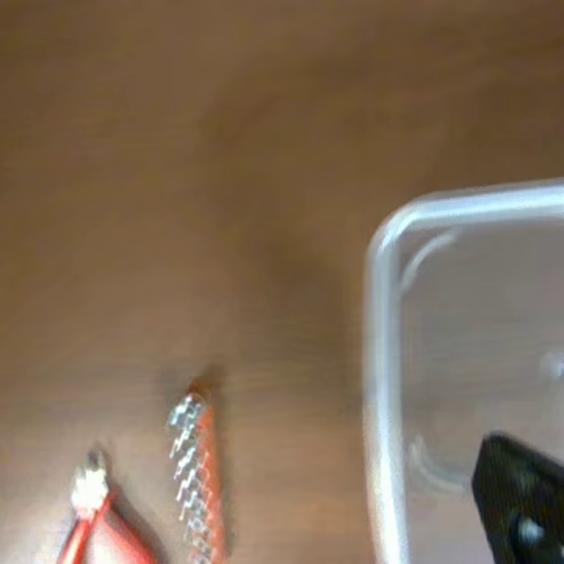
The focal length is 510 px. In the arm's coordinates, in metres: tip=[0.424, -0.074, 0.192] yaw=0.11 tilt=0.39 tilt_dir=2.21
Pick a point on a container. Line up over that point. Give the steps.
Container: at (552, 300)
Spot straight below the gripper: (311, 301)
Error right in the image ≈ 0.127 m
Error up in the image ≈ 0.006 m
Image right, in the arm's axes = (cos(yaw), sin(yaw)) = (cos(0.11), sin(0.11)) = (0.994, 0.110)
Image up, in the arm's axes = (-sin(yaw), cos(yaw)) = (-0.110, 0.994)
Move = error right × image right + error up × image up = 0.127 × (0.994, 0.110) + 0.006 × (-0.110, 0.994) = (0.126, 0.020) m
Goal = tip + move = (0.424, -0.074) + (0.126, 0.020) = (0.550, -0.054) m
Length of the move = √(0.126² + 0.020²) = 0.128 m
Already lined up (within 0.02 m)? 0.128 ≥ 0.02, so no
